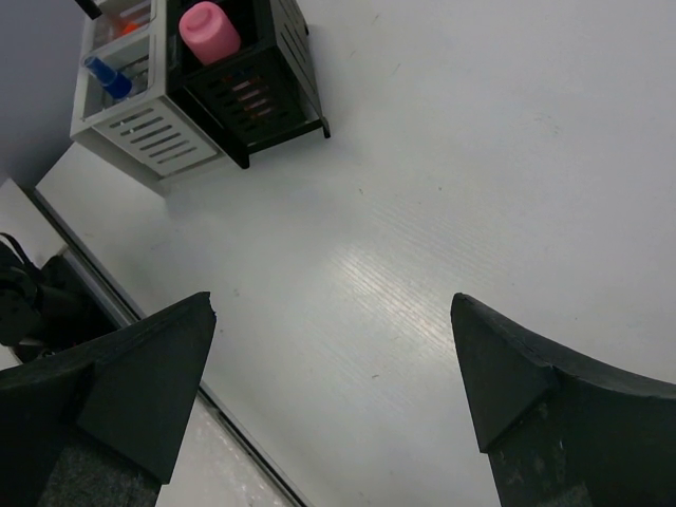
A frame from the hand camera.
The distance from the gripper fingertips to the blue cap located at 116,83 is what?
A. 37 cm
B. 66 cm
A
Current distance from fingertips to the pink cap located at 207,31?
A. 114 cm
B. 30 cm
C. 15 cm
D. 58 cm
B
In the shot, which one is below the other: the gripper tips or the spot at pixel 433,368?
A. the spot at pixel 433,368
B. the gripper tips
A
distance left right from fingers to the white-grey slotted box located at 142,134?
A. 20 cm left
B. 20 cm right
A
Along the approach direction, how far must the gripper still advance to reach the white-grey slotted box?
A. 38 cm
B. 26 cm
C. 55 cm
B
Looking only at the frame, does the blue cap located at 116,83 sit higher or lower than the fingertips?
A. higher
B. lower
A
